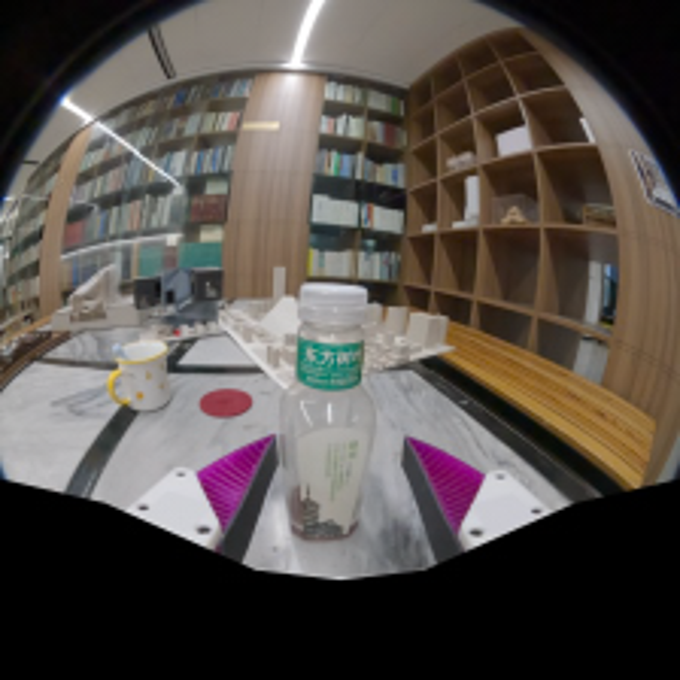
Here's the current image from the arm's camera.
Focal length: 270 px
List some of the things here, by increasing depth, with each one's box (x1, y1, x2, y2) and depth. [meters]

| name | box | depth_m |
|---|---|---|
| clear plastic bottle | [279, 285, 376, 540] | 0.145 |
| white mug | [106, 340, 170, 413] | 0.313 |
| red round coaster | [200, 389, 252, 419] | 0.398 |
| white architectural model | [222, 298, 452, 389] | 0.788 |
| book | [203, 179, 228, 194] | 2.108 |
| book | [197, 225, 225, 243] | 2.138 |
| wooden bookshelf | [307, 76, 437, 304] | 2.269 |

